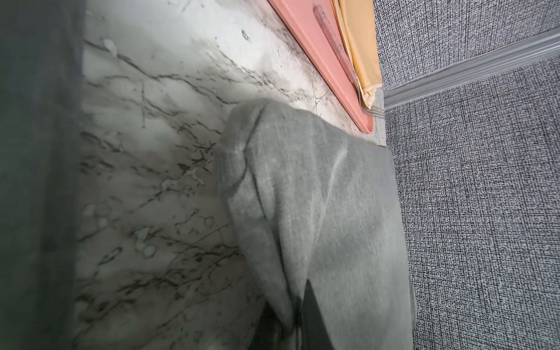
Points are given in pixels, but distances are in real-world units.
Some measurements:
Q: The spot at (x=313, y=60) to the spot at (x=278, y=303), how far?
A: 204 mm
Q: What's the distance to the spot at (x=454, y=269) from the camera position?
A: 427 mm
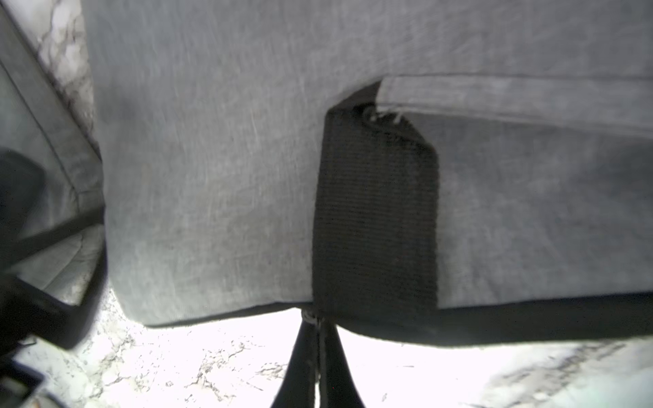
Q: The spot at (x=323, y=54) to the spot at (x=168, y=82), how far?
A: 77 mm
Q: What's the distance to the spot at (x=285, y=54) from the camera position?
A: 90 mm
